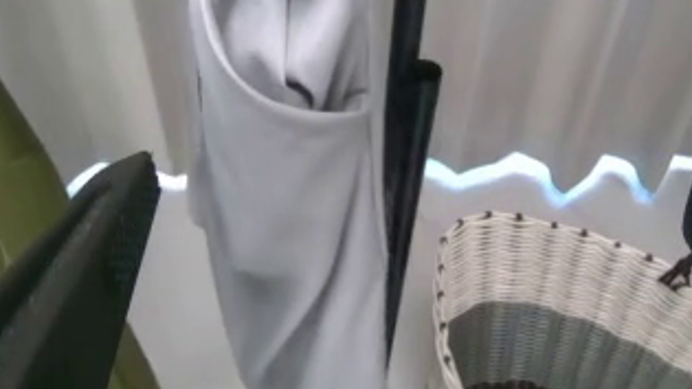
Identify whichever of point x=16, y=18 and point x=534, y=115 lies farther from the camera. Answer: Point x=534, y=115, I'd say.
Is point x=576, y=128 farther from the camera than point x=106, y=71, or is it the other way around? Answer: Point x=576, y=128 is more distant.
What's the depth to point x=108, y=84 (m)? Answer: The camera is 1.25 m from point x=108, y=84.
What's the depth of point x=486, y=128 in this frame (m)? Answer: Point x=486, y=128 sits about 1.43 m away.
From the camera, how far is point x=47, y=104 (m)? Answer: Approximately 1.26 m.
